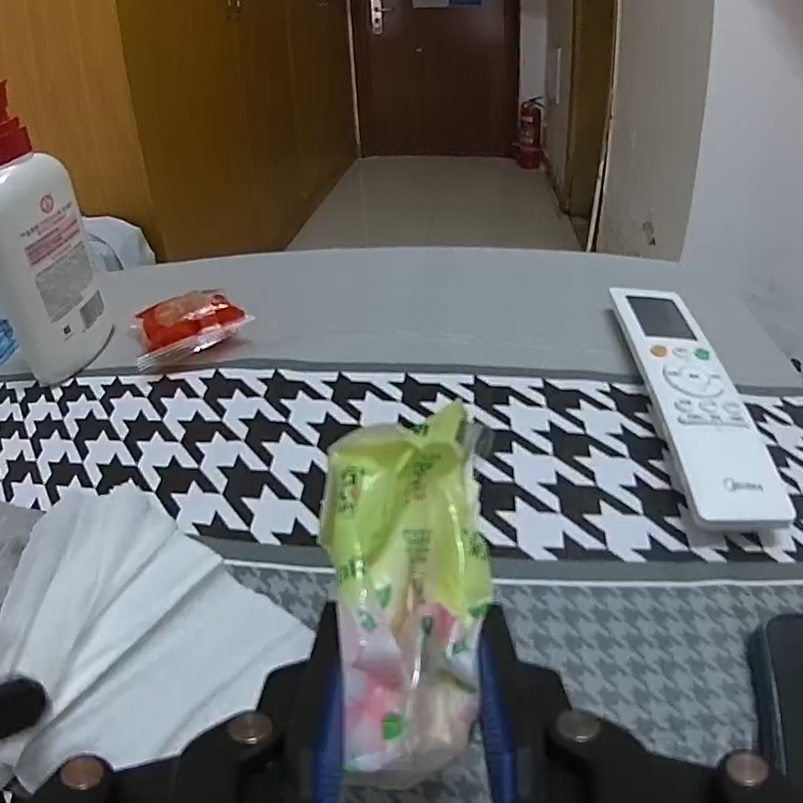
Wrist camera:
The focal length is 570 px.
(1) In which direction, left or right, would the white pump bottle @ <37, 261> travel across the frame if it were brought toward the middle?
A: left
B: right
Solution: B
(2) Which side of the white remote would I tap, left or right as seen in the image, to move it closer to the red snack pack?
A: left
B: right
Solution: B
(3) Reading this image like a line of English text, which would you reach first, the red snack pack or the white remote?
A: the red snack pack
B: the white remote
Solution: A
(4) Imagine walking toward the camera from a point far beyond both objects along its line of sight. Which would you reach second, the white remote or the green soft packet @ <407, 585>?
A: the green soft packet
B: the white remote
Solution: A
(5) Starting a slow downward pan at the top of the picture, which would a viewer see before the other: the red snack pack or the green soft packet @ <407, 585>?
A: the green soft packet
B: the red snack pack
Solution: B
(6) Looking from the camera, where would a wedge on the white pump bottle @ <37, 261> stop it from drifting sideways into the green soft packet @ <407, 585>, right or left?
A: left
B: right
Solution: B
